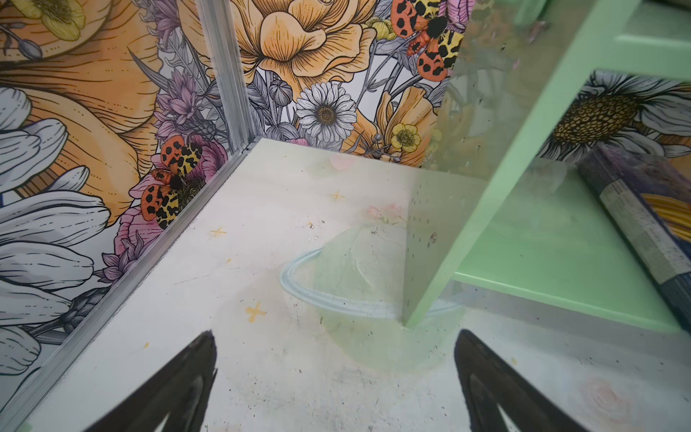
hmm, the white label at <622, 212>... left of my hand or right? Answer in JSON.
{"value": "right"}
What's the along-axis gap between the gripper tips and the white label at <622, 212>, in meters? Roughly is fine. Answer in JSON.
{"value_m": 0.14}
